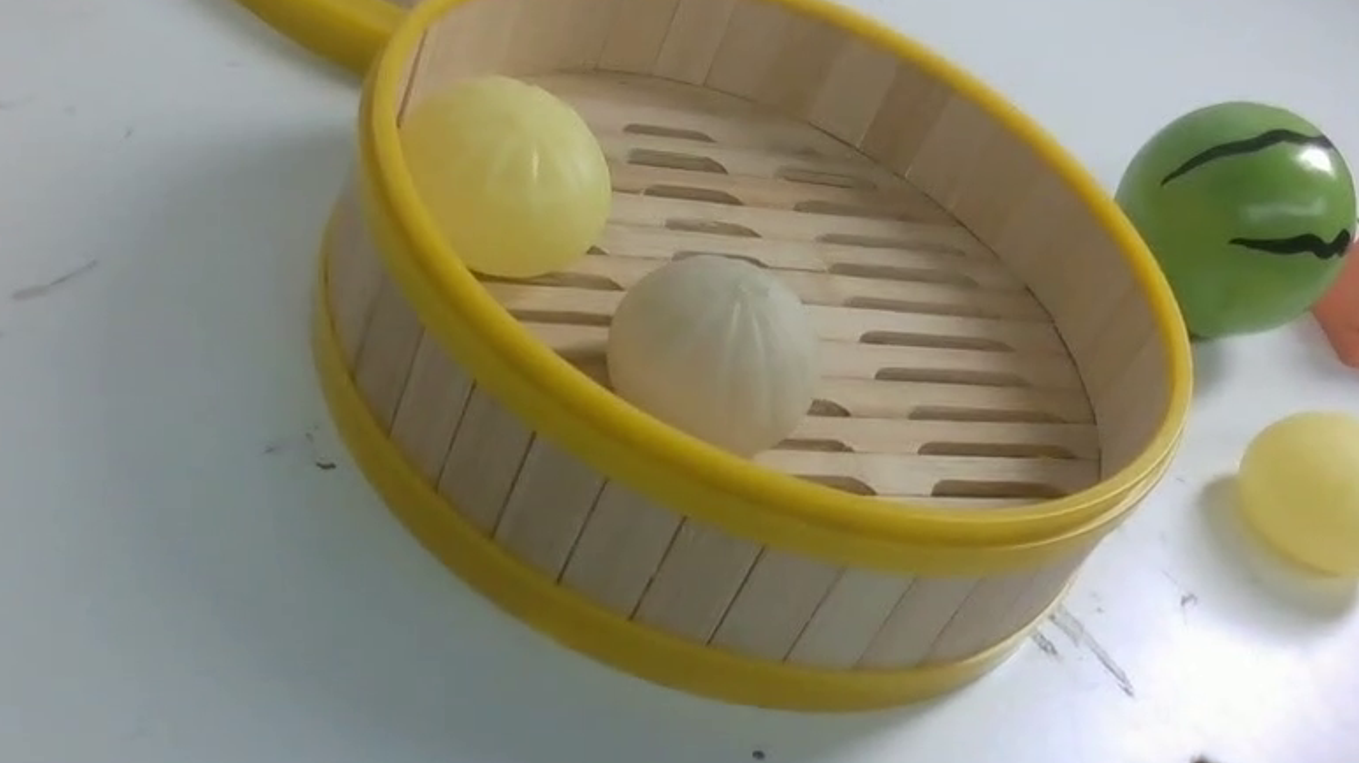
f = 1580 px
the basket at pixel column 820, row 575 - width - 19 cm
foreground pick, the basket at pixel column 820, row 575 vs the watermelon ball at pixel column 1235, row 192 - the basket
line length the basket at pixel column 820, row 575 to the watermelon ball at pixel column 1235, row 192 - 25 cm
